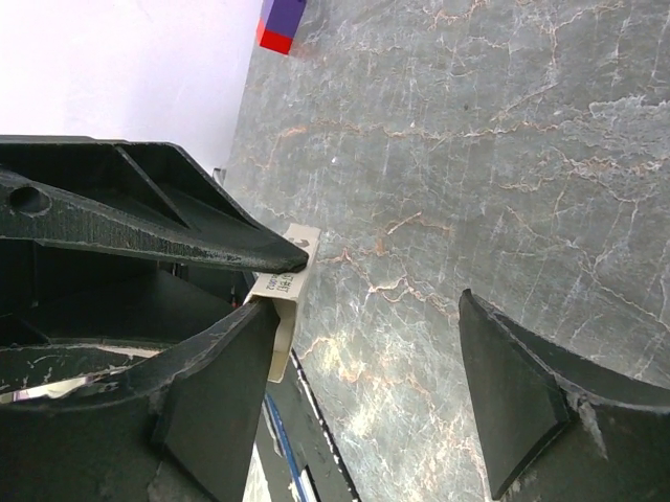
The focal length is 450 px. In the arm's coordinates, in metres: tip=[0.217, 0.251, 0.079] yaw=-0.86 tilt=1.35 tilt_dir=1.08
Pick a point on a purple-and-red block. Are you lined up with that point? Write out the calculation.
Purple-and-red block: pixel (285, 30)
Going straight down, the gripper lands at: (365, 303)
Gap right in the picture ≈ -0.255 m
Gap up in the picture ≈ 0.322 m
Picture right, in the arm's axes = (cos(yaw), sin(yaw)) = (cos(-0.86), sin(-0.86)) = (0.652, -0.758)
Picture up, in the arm's axes = (-sin(yaw), cos(yaw)) = (0.758, 0.652)
Move = gap right × picture right + gap up × picture up = -0.255 × (0.652, -0.758) + 0.322 × (0.758, 0.652) = (0.078, 0.403) m
Goal = tip + move = (0.217, 0.251) + (0.078, 0.403) = (0.295, 0.654) m
Distance to move = √(0.078² + 0.403²) = 0.410 m
Lined up (within 0.02 m)? 0.410 ≥ 0.02, so no
